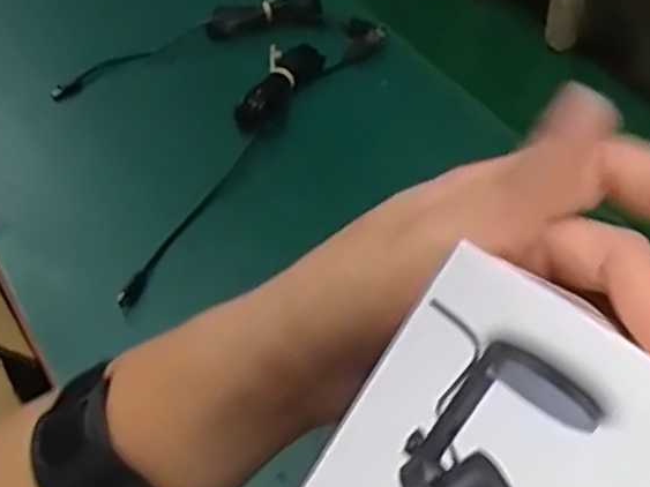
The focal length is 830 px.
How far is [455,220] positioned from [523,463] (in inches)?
2.64

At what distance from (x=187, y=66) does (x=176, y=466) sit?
0.445m

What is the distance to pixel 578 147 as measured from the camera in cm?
21.3

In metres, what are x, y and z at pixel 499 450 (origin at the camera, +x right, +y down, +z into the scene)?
(0.039, 0.046, 0.187)

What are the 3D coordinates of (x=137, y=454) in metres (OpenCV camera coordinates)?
(-0.061, 0.069, 0.265)

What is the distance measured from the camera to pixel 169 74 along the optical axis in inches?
25.41

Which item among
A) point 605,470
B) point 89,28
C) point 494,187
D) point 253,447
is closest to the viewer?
point 605,470

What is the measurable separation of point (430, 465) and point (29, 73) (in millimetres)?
1020

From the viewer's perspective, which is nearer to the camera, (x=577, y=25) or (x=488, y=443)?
(x=488, y=443)

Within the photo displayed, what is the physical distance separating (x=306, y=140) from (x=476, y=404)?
422mm

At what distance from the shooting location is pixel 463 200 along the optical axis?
0.223 m

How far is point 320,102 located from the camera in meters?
0.602

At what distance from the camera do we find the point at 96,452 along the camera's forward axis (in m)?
0.272

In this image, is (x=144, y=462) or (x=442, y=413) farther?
(x=144, y=462)

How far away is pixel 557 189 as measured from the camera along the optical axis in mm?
218

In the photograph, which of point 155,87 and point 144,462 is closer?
point 144,462

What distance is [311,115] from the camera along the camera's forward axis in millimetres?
596

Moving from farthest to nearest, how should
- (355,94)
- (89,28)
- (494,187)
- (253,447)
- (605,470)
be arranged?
(89,28) → (355,94) → (253,447) → (494,187) → (605,470)

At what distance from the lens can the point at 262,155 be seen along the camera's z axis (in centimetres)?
57.1

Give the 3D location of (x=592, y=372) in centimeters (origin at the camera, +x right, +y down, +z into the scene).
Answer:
(5.6, 2.7, 17.8)

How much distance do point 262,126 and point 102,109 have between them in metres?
0.125

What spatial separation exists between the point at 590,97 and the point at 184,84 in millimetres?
480

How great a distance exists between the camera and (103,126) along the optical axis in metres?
0.602
